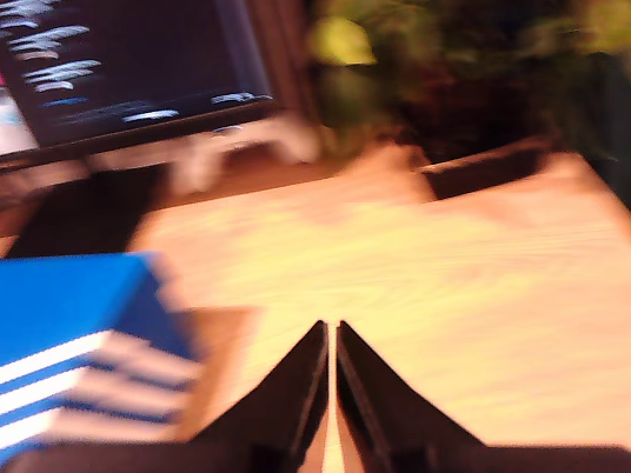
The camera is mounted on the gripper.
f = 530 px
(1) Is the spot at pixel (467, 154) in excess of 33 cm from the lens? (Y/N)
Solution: Y
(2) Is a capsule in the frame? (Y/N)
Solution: N
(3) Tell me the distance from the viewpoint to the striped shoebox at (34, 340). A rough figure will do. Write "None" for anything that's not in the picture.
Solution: About 33 cm
